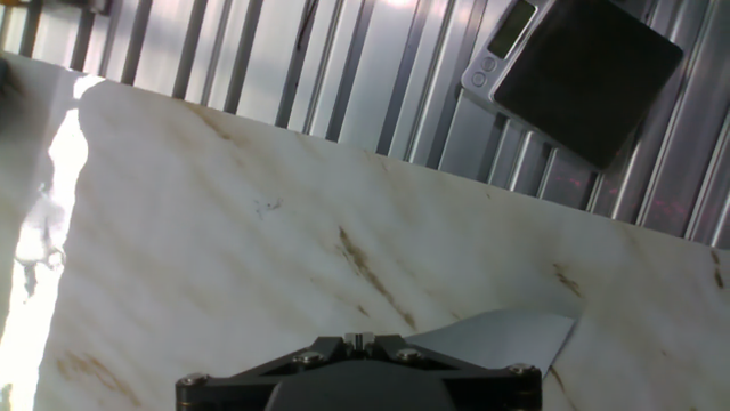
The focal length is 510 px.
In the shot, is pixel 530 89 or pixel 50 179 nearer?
pixel 530 89

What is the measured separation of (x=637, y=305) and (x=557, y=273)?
66 millimetres

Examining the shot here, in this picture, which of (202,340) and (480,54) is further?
(202,340)

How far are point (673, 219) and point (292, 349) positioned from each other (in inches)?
12.23

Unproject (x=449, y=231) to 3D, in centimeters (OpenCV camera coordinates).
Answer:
(6.3, 2.3, 39.7)

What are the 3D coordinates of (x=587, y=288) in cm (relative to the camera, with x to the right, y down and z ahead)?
(16.9, 6.7, 39.8)

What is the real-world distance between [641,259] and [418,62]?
0.227m

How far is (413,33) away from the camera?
38.6 cm

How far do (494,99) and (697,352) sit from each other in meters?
0.253

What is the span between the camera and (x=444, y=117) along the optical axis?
1.285ft

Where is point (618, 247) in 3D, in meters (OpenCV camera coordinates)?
(0.191, 0.035, 0.395)

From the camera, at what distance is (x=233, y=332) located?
0.408 meters

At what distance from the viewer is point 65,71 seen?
1.280ft

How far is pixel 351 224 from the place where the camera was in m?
0.398

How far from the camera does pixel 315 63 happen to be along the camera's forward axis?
15.34 inches

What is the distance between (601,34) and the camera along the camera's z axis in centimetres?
36.7

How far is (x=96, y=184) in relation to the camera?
1.307ft

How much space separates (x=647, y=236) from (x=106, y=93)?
1.391 ft

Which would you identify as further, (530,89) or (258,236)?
(258,236)

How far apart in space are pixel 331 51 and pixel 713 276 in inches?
13.31

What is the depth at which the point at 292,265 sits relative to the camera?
0.402m
